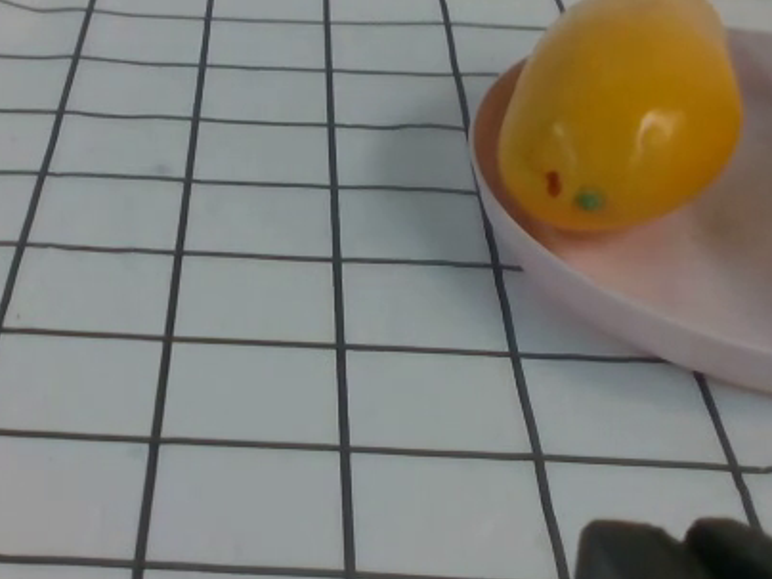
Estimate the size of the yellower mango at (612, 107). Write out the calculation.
Actual size ≈ 6.7 cm
Edge pixels: (583, 0), (643, 222)
Apparent size = √((643 - 583)² + (222 - 0)²) = 230 px
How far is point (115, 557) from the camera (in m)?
0.259
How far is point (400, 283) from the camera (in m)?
0.331
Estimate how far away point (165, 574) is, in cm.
25.5
